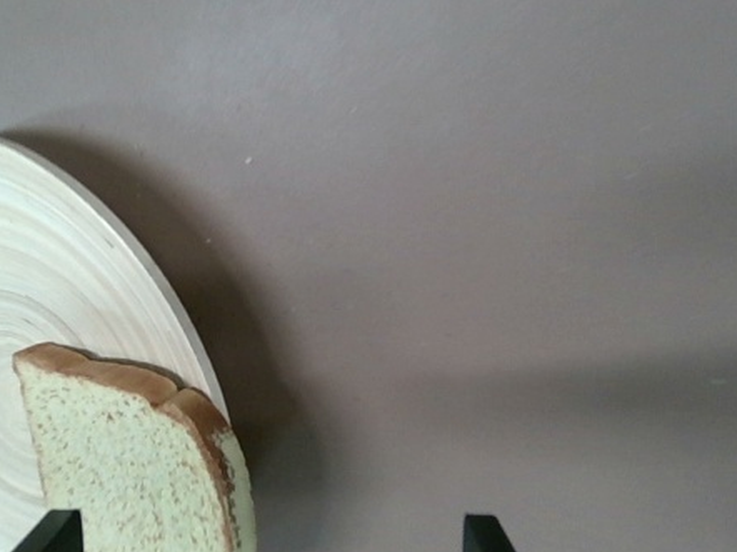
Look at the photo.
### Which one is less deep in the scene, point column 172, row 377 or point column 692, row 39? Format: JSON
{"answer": "point column 692, row 39"}

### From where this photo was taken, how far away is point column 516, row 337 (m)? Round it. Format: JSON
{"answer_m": 0.26}

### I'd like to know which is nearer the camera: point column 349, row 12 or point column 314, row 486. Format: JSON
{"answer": "point column 349, row 12"}

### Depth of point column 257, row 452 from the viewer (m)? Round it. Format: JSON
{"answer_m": 0.32}

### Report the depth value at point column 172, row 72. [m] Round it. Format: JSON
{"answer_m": 0.28}

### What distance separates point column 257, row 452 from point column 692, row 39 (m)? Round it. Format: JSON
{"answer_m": 0.25}

